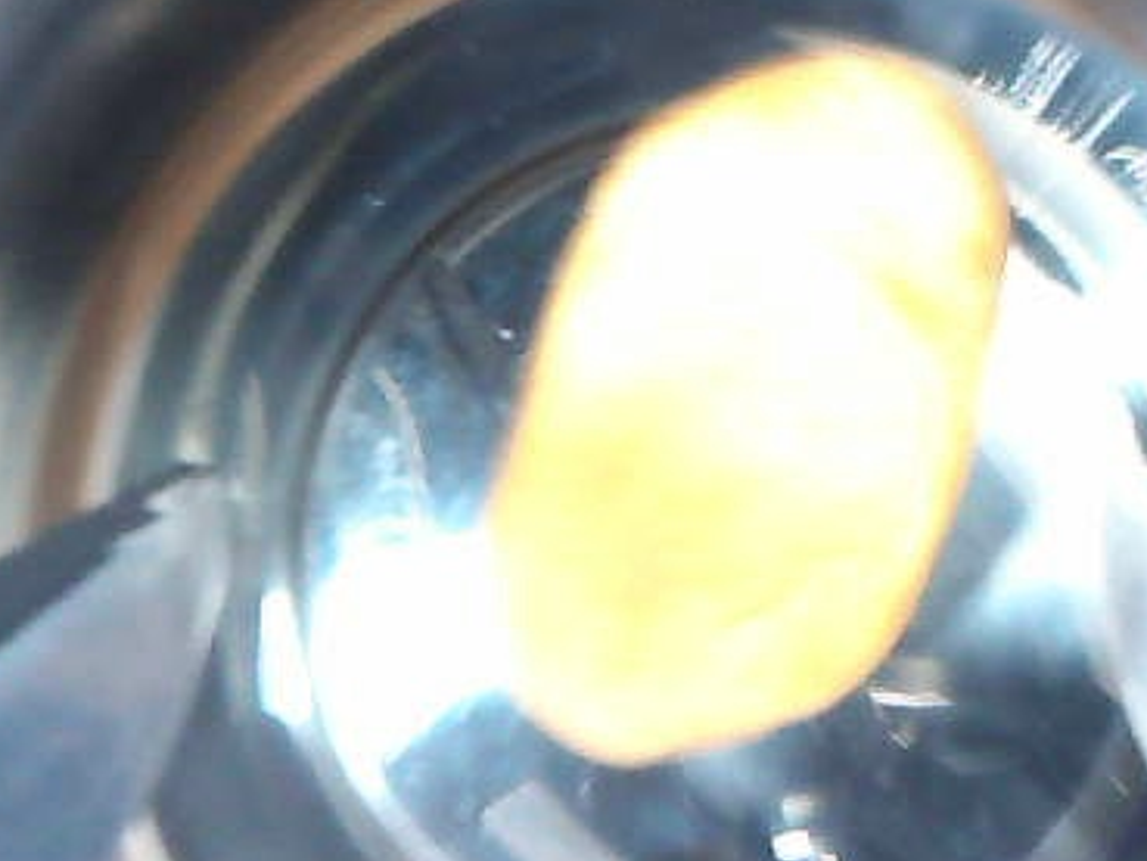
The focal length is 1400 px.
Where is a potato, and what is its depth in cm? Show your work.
Pixel: (744, 408)
Edge pixels: (533, 347), (967, 468)
Apparent size = √((967 - 533)² + (468 - 347)²) = 451 px
Actual size ≈ 5.0 cm
Distance from the camera = focal length × actual size / apparent size = 1400 × 5.0 / 451 = 15.5 cm
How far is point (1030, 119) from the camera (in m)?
0.196
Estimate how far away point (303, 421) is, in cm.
20.3
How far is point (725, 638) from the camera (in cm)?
14.8
